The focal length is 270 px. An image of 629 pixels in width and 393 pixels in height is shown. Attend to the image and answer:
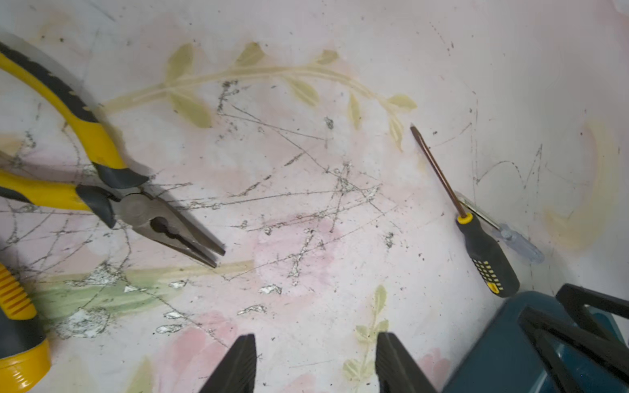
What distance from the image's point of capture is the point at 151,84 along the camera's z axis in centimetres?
17.2

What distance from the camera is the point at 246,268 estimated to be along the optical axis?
20.5 centimetres

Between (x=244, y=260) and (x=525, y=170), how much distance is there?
306mm

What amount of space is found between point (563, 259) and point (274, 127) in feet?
1.261

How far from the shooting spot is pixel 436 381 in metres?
0.284

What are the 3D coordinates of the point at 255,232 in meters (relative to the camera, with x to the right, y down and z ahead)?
(-0.044, 0.025, 0.204)

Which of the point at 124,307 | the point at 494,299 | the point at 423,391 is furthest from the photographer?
the point at 494,299

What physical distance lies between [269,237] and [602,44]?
0.433 metres

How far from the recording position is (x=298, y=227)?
0.215 m

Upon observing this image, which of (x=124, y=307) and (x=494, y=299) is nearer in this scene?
(x=124, y=307)

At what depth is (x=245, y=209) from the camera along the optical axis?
0.200 m

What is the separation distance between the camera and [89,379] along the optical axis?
0.177 m

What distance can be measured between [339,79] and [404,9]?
0.083 meters

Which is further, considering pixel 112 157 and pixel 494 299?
pixel 494 299

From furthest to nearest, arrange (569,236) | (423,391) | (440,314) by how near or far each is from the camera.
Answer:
(569,236), (440,314), (423,391)

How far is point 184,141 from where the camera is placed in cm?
18.2

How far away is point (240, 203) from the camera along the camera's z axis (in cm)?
19.8

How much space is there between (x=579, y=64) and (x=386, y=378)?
403 mm

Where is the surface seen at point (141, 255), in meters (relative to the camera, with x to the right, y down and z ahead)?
(-0.114, 0.036, 0.180)

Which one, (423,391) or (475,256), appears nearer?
(423,391)

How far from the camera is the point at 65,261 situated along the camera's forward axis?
0.167 meters

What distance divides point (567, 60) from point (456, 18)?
0.162 metres

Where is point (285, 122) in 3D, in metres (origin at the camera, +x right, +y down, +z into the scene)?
(-0.022, -0.051, 0.203)
